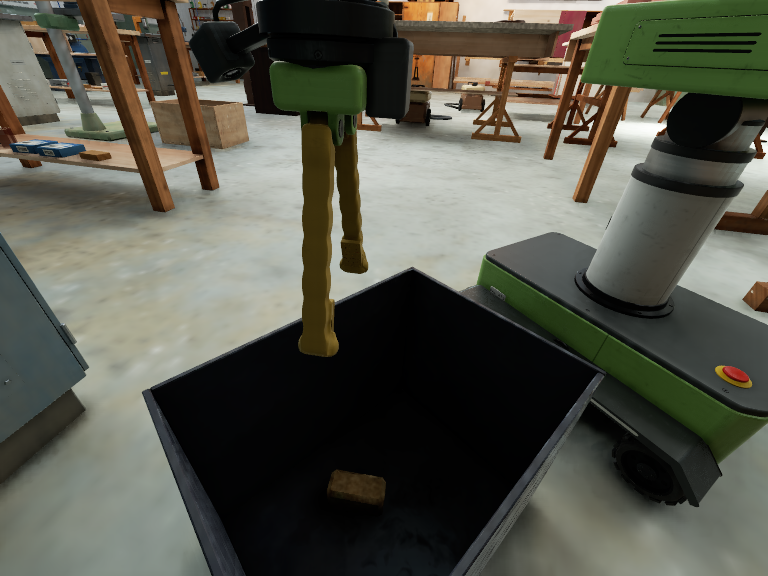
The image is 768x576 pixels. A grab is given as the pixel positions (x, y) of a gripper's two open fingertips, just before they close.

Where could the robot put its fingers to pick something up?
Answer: [[354, 524], [360, 468]]

